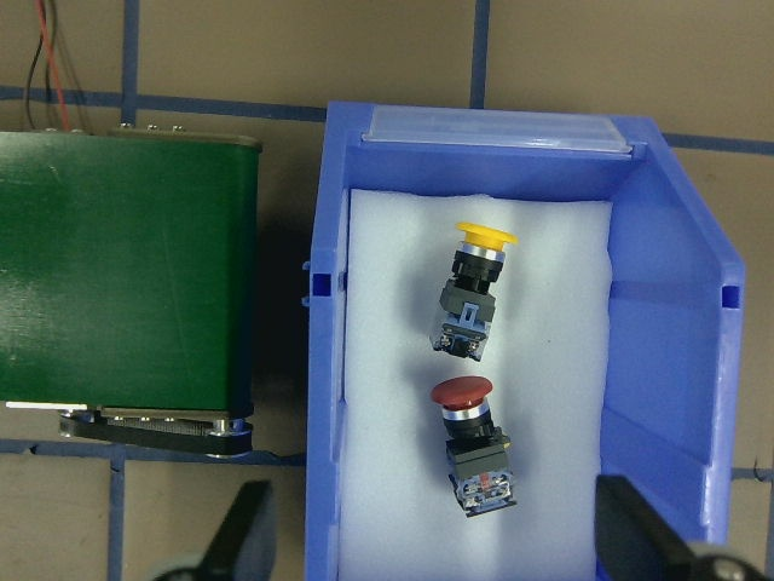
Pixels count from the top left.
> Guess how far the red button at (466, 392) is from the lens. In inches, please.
approximately 13.3 inches
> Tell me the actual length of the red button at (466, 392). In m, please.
approximately 0.037 metres
